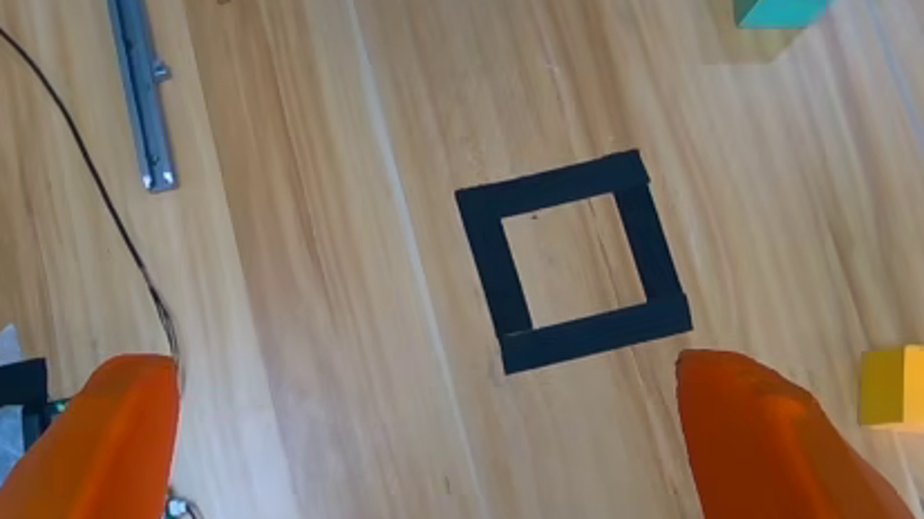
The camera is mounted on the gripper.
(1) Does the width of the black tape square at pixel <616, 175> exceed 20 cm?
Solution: No.
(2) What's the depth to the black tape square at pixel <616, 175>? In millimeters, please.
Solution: 471
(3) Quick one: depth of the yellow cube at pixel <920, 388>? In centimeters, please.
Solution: 41.4
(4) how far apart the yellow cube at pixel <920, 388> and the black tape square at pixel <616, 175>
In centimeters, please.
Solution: 18.1
